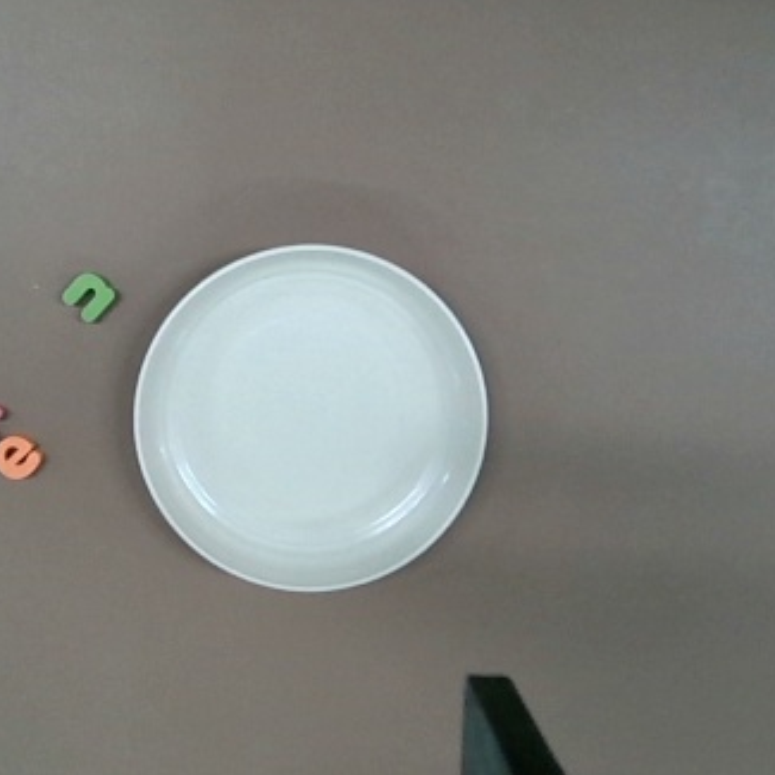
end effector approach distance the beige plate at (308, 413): 37.2 centimeters
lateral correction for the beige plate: Right by 4.2 centimeters
